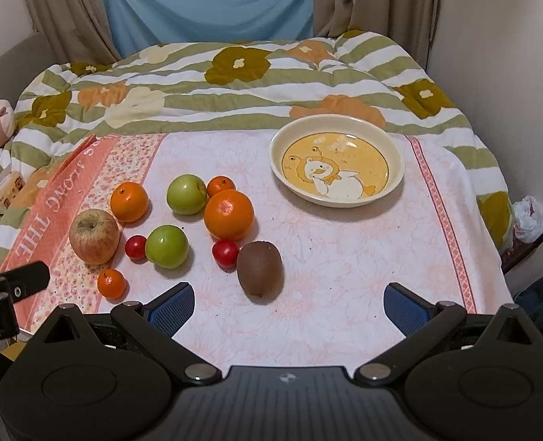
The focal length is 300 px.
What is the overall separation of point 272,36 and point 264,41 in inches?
7.54

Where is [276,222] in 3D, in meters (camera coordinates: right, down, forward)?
(0.006, 0.003, 0.383)

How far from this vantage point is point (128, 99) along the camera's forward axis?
3.157ft

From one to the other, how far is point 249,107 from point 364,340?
780 mm

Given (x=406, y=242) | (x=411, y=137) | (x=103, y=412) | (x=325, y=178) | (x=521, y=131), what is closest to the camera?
(x=103, y=412)

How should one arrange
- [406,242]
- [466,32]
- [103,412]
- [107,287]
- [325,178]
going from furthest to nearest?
[466,32]
[325,178]
[406,242]
[107,287]
[103,412]

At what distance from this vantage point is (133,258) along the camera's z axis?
13.65 inches

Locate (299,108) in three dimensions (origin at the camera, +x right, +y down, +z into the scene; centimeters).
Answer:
(8.1, -33.9, 85.1)

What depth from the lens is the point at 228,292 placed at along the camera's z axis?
12.84 inches

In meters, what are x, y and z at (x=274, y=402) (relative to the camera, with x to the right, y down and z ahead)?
(0.000, 0.034, 0.049)

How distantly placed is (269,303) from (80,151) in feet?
1.553

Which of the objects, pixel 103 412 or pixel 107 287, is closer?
pixel 103 412

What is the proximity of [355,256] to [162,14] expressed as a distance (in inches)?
64.47

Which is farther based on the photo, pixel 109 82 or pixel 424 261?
pixel 109 82

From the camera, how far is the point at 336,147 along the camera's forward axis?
1.512 feet

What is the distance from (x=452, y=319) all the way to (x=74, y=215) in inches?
19.99

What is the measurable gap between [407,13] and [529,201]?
1073 mm

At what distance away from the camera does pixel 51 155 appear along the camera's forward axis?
33.04 inches

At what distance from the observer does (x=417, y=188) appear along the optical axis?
40.6cm

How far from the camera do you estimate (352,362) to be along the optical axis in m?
0.268

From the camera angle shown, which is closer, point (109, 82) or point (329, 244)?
point (329, 244)

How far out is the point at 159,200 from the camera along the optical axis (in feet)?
1.375

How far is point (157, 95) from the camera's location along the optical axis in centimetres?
94.9
